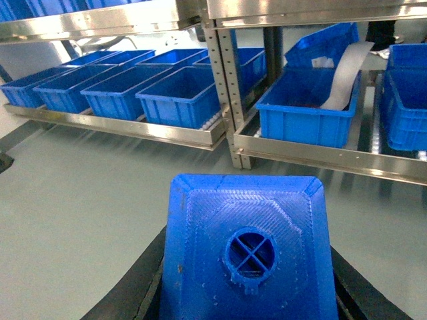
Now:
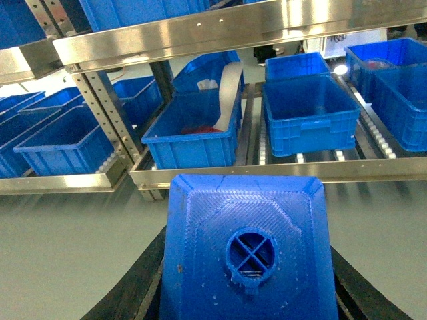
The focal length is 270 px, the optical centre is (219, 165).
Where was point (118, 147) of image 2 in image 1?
[225, 109]
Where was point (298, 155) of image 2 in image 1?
[421, 152]
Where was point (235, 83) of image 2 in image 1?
[357, 64]
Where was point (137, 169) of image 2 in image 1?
[240, 133]
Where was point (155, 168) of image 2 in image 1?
[257, 135]
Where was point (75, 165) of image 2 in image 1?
[183, 119]
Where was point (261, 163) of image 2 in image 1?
[374, 152]
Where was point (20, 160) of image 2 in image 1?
[136, 106]
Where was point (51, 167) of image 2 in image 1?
[162, 117]
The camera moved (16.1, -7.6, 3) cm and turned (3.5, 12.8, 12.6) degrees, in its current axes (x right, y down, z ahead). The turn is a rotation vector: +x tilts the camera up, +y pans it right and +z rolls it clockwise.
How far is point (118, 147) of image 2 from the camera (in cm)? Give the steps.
In image 1: (225, 109)
Lens distortion: small
With the camera's turn undone = (225, 109) rotated by (-3.5, -12.8, -12.6) degrees = (154, 132)
Shift in x = 154 - 118 = 36 px
Pixels from centre = 154 - 219 = -65 px
Depth = (focal length × move right - pixels from centre × move ahead) / shift = (270 × 16.1 - (-65) × 3) / 36 = (4347 - (-195)) / 36 = 4542 / 36 = 126.2 cm
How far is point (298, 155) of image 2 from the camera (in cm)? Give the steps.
In image 1: (421, 152)
Lens distortion: small
With the camera's turn undone = (421, 152) rotated by (-3.5, -12.8, -12.6) degrees = (334, 137)
Shift in x = 334 - 298 = 36 px
Pixels from centre = 334 - 219 = 115 px
Depth = (focal length × move right - pixels from centre × move ahead) / shift = (270 × 16.1 - 115 × 3) / 36 = (4347 - 345) / 36 = 4002 / 36 = 111.2 cm
